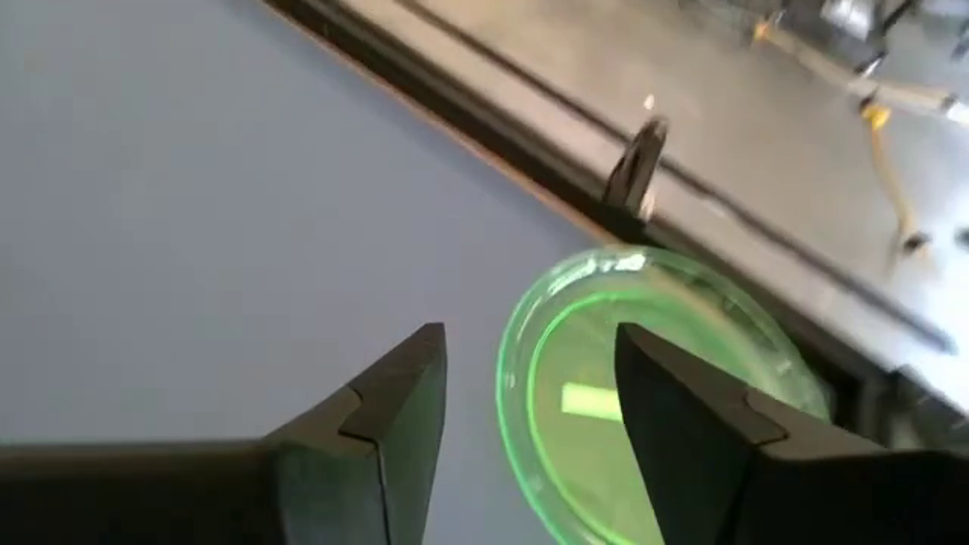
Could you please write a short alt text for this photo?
A wrist-camera view shows two dark gripper fingers over a round, see-through item beside a plain flat surface.

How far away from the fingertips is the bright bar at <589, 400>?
12.4 cm.

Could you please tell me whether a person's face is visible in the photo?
No, there is no face visible in the photo.

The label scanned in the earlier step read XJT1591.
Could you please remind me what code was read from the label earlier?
The label scanned earlier read XJT1591.

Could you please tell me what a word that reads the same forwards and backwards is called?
It is called a palindrome.

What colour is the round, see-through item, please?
Bright green

